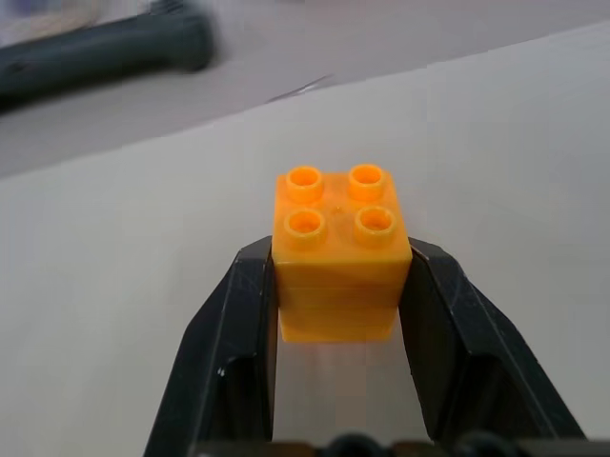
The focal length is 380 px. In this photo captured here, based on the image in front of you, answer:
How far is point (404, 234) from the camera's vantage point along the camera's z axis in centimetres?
8.3

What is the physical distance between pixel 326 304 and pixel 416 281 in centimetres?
2.2

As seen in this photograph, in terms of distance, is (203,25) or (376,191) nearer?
(376,191)

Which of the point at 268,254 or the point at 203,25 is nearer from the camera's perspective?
the point at 268,254

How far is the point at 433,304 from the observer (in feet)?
0.231

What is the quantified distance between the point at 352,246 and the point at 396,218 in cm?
1.3

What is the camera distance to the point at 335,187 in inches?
3.76

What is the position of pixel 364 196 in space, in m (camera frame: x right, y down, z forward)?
(0.014, -0.008, 0.090)

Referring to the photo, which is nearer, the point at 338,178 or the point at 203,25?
the point at 338,178

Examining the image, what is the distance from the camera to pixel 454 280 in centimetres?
7.1

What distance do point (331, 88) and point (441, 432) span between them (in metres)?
0.208

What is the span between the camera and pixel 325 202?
92mm

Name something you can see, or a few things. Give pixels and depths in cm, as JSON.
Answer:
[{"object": "orange cube", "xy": [339, 252], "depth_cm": 8.0}]

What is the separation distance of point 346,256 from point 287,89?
19.3 centimetres

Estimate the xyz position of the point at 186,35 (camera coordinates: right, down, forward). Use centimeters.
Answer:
(-8.2, -13.5, 25.7)

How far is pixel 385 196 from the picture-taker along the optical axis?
91 millimetres

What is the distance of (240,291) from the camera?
0.228 feet

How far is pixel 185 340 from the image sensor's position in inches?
2.52
